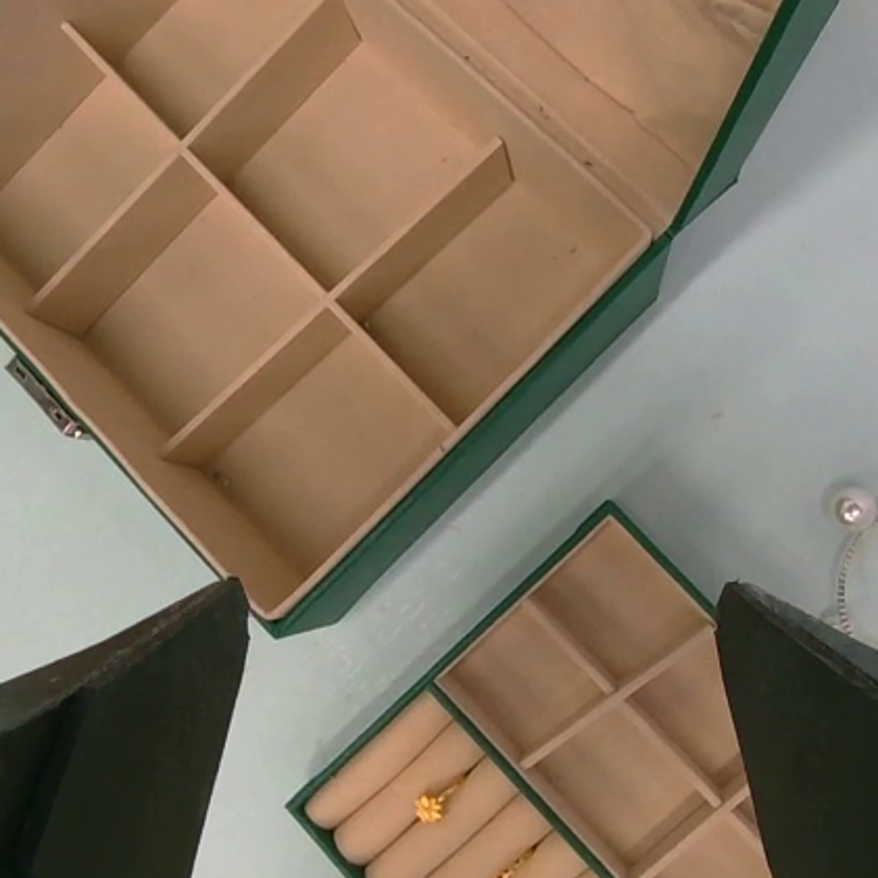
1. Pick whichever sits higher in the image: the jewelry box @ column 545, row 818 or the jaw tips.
The jaw tips.
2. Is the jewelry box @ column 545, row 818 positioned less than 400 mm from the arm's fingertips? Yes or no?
Yes.
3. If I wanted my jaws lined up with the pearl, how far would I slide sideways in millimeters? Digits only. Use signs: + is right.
+129
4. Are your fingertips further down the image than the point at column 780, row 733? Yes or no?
No.
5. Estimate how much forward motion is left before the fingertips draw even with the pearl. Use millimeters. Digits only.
96
